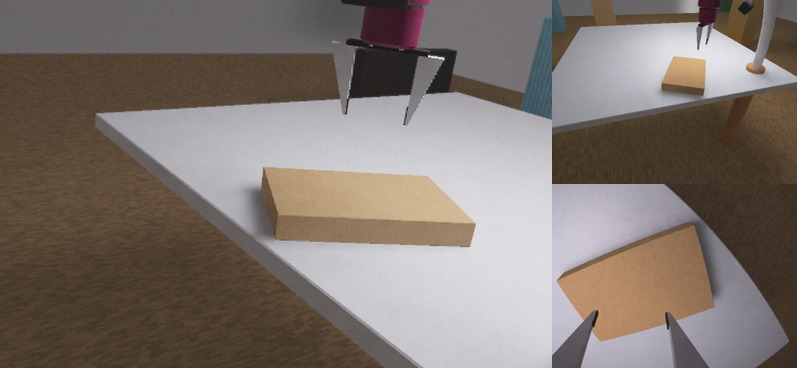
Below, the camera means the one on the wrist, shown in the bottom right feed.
The spot at column 603, row 198 is how far from the box at pixel column 642, row 283? Use a full sentence.

The distance of the box at pixel column 642, row 283 from the spot at column 603, row 198 is about 6.2 inches.

How much is the distance from the spot at column 642, row 299 to the spot at column 770, row 304? Use a full sentence.

The vector from the spot at column 642, row 299 to the spot at column 770, row 304 has a length of 52.2 inches.

In this picture, how far from the camera is the box at pixel column 642, row 283? Use a full sentence.

The z-distance from the camera to the box at pixel column 642, row 283 is 11.4 inches.

In terms of distance to the camera, which is greater: the spot at column 620, row 210 or the spot at column 736, row 363? Use a full sentence.

When the spot at column 620, row 210 and the spot at column 736, row 363 are compared by camera distance, the farther is the spot at column 736, row 363.

